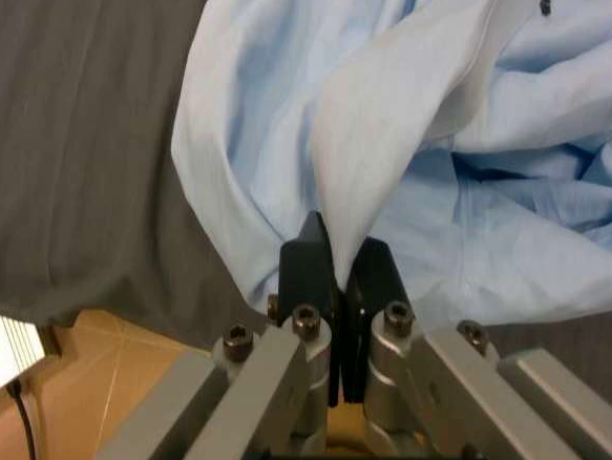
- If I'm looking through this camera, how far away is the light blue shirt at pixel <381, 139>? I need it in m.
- 0.114 m
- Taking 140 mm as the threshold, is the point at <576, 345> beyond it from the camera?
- yep
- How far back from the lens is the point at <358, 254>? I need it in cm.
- 11.8 cm
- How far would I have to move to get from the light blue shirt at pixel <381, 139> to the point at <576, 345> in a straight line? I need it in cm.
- 22.1 cm
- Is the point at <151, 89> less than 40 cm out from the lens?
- yep
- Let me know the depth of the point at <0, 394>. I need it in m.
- 0.781 m
